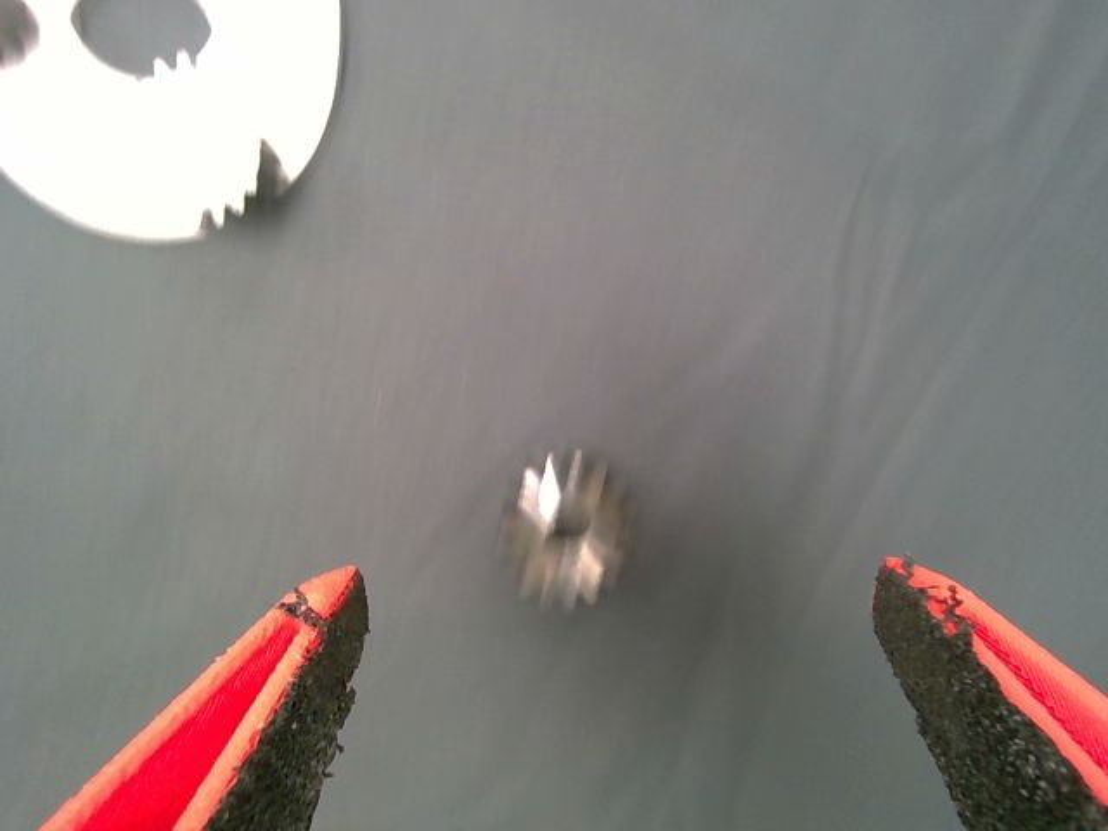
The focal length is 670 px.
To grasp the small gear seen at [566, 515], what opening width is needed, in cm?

5.4 centimeters

